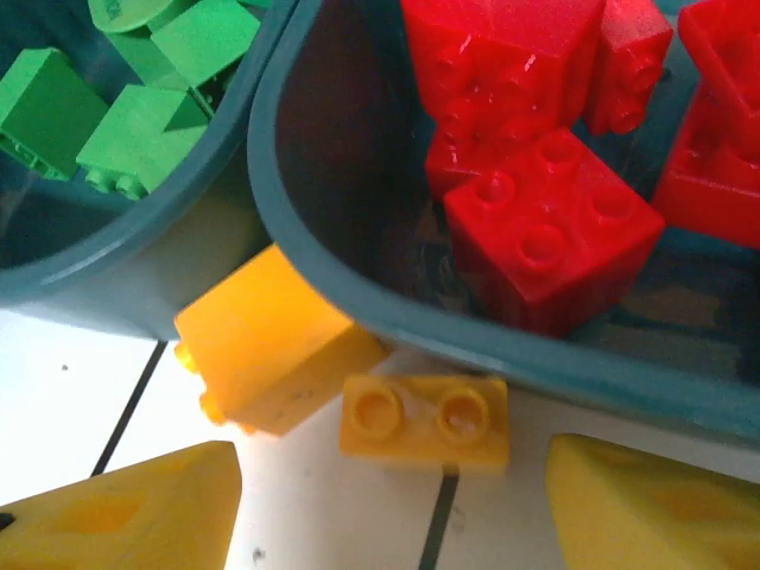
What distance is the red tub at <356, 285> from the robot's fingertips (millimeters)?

Looks like 42 mm.

